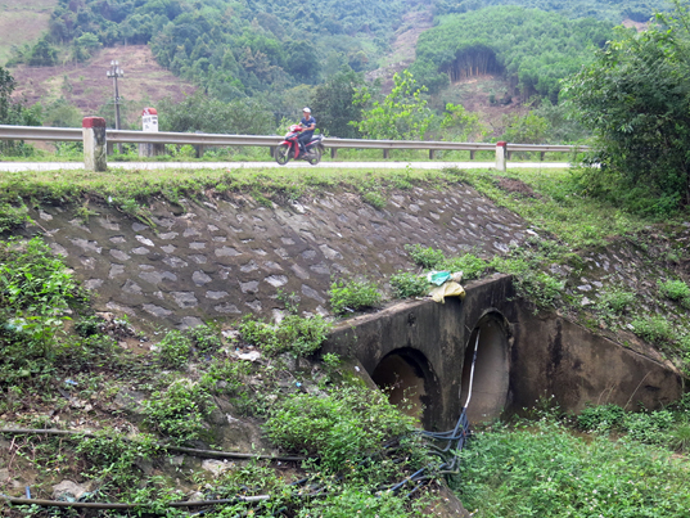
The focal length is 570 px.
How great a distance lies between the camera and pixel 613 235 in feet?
39.0

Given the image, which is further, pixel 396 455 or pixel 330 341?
pixel 330 341

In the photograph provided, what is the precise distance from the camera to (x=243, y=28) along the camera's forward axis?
64240 millimetres

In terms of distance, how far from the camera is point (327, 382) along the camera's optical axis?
220 inches

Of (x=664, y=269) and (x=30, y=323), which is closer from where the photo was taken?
(x=30, y=323)

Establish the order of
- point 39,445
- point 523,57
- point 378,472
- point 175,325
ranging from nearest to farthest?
point 39,445 → point 378,472 → point 175,325 → point 523,57

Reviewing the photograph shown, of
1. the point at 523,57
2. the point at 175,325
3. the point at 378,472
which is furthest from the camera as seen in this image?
the point at 523,57

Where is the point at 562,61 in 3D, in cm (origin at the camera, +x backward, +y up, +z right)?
(-5814, 2032, 2231)

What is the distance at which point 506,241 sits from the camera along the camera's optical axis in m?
11.1

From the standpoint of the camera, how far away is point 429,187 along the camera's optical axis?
38.8ft

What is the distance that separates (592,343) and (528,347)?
102cm

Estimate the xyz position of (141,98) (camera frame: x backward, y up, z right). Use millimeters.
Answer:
(-54235, 15128, -19095)

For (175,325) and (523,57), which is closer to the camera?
(175,325)

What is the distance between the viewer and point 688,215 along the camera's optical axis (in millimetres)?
12649

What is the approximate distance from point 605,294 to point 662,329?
1.05m

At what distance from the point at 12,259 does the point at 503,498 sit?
5084mm

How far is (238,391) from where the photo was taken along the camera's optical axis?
4981 millimetres

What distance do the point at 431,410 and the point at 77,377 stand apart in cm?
484

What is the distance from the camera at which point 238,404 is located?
191 inches

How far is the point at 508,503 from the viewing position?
18.6 ft

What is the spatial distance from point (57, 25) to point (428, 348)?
229ft

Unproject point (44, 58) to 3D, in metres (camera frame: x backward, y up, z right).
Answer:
(-59.11, 20.49, -30.71)

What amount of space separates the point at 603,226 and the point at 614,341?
396cm
